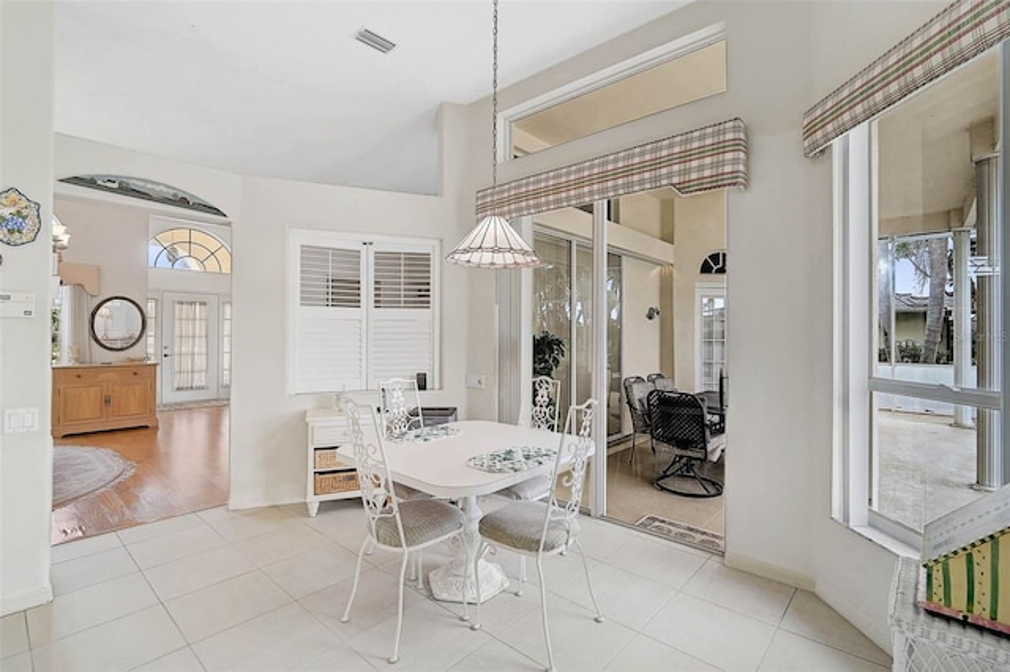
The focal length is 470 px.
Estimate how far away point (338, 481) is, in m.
3.627
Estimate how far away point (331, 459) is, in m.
3.617
